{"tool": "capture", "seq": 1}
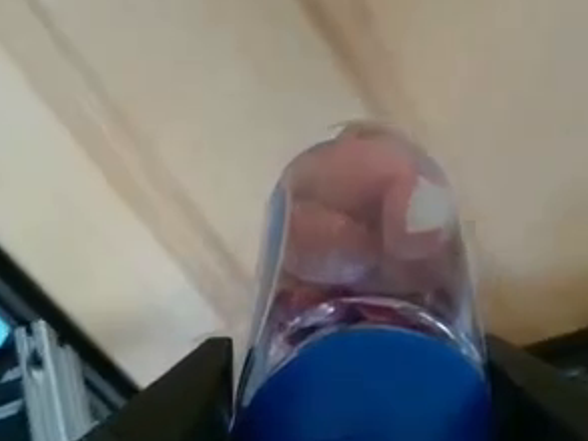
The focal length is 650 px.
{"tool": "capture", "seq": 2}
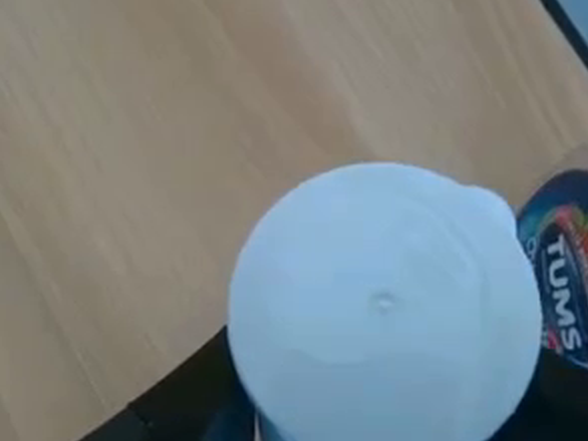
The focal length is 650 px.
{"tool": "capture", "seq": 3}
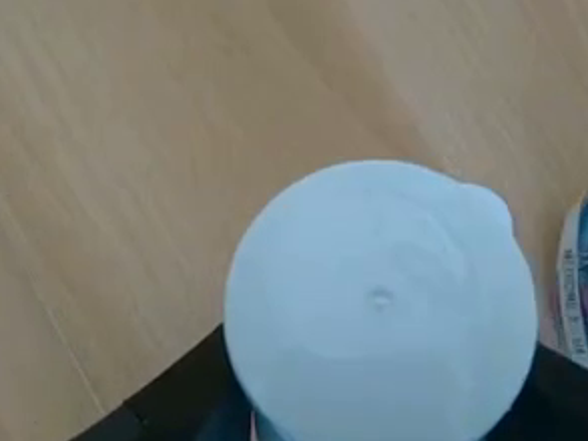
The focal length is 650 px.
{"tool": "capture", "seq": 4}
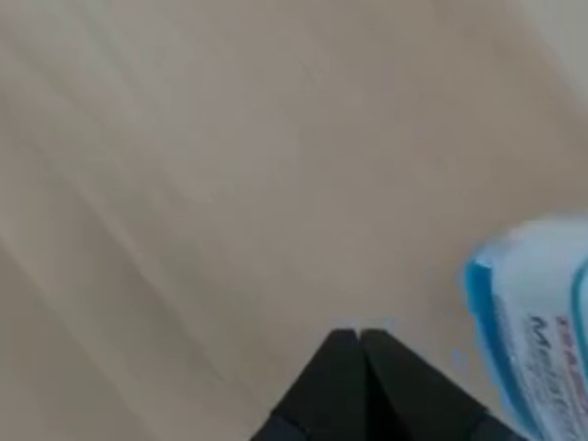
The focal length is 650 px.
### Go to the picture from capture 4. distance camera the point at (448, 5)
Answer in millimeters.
162 millimeters

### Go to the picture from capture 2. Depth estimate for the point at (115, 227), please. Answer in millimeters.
183 millimeters

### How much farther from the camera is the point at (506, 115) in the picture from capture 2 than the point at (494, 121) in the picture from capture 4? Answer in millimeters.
57 millimeters

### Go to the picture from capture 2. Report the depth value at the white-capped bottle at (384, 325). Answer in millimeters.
78 millimeters

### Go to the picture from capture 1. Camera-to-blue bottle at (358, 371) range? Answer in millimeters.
80 millimeters

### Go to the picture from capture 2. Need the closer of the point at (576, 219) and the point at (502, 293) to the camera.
The point at (502, 293)

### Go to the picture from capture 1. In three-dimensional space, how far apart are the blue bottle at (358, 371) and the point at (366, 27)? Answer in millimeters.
142 millimeters

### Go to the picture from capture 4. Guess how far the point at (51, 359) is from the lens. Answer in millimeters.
178 millimeters

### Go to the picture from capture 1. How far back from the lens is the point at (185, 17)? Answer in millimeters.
205 millimeters

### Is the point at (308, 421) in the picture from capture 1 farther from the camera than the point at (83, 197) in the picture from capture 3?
No

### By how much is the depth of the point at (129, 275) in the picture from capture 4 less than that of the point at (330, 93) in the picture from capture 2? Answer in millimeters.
29 millimeters

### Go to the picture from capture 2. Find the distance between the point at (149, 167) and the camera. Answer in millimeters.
190 millimeters

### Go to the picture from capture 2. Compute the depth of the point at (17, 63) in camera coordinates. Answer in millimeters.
192 millimeters

